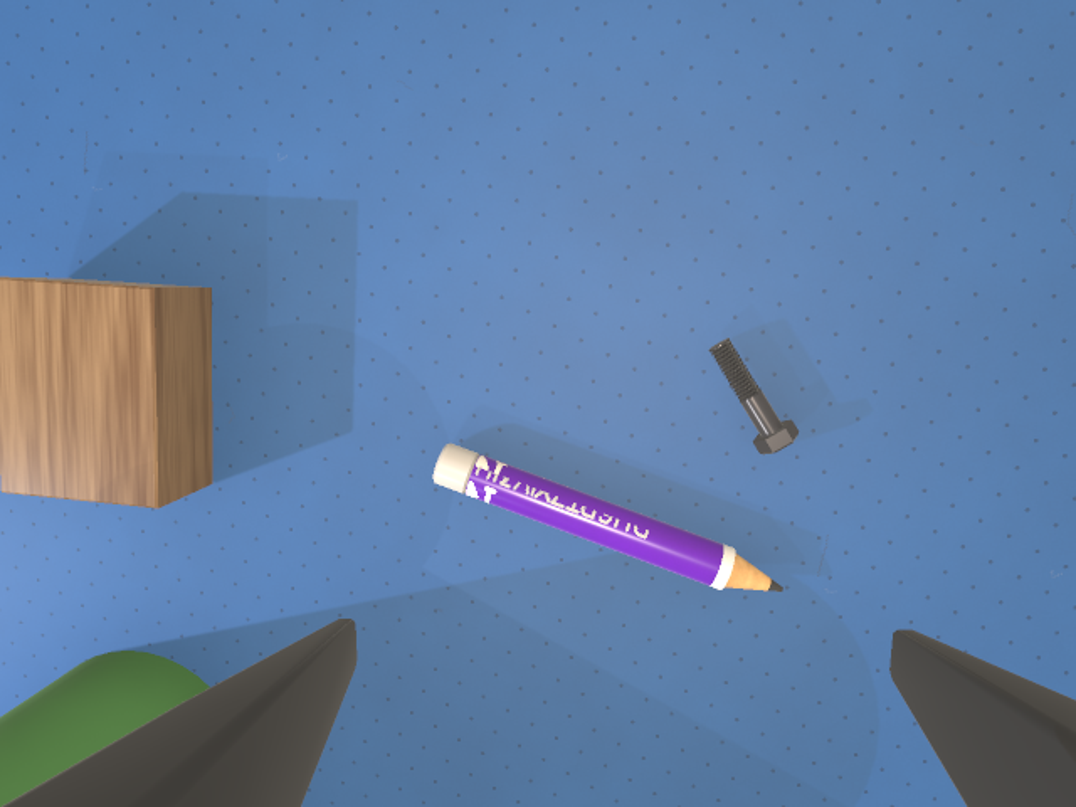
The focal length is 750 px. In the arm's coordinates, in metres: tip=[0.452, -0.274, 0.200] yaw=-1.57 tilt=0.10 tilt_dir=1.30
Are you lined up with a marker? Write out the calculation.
Marker: pixel (597, 520)
Going straight down, the gripper lands at: (628, 470)
Gap right in the image ≈ -0.010 m
Gap up in the image ≈ -0.014 m
Image right, in the arm's axes = (cos(yaw), sin(yaw)) = (cos(-1.57), sin(-1.57)) = (0.001, -1.000)
Image up, in the arm's axes = (-sin(yaw), cos(yaw)) = (1.000, 0.001)
Move = gap right × image right + gap up × image up = -0.010 × (0.001, -1.000) + (-0.014) × (1.000, 0.001) = (-0.014, 0.010) m
New position = tip + move = (0.452, -0.274) + (-0.014, 0.010) = (0.438, -0.264) m
Distance to move = √((-0.014)² + 0.010²) = 0.017 m
Lined up (within 0.02 m)? 0.017 < 0.02, so yes
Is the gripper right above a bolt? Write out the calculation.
Bolt: pixel (754, 400)
Going straight down, the gripper lands at: (628, 470)
Gap right in the image ≈ 0.040 m
Gap up in the image ≈ 0.026 m
Image right, in the arm's axes = (cos(yaw), sin(yaw)) = (cos(-1.57), sin(-1.57)) = (0.001, -1.000)
Image up, in the arm's axes = (-sin(yaw), cos(yaw)) = (1.000, 0.001)
Move = gap right × image right + gap up × image up = 0.040 × (0.001, -1.000) + 0.026 × (1.000, 0.001) = (0.026, -0.040) m
New position = tip + move = (0.452, -0.274) + (0.026, -0.040) = (0.478, -0.314) m
Distance to move = √(0.026² + (-0.040)²) = 0.048 m
Lined up (within 0.02 m)? 0.048 ≥ 0.02, so no
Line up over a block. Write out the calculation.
Block: pixel (105, 390)
Going straight down, the gripper lands at: (628, 470)
Gap right in the image ≈ -0.168 m
Gap up in the image ≈ 0.029 m
Image right, in the arm's axes = (cos(yaw), sin(yaw)) = (cos(-1.57), sin(-1.57)) = (0.001, -1.000)
Image up, in the arm's axes = (-sin(yaw), cos(yaw)) = (1.000, 0.001)
Move = gap right × image right + gap up × image up = -0.168 × (0.001, -1.000) + 0.029 × (1.000, 0.001) = (0.029, 0.168) m
New position = tip + move = (0.452, -0.274) + (0.029, 0.168) = (0.481, -0.106) m
Distance to move = √(0.029² + 0.168²) = 0.170 m
Lined up before moving (within 0.02 m)? 0.170 ≥ 0.02, so no
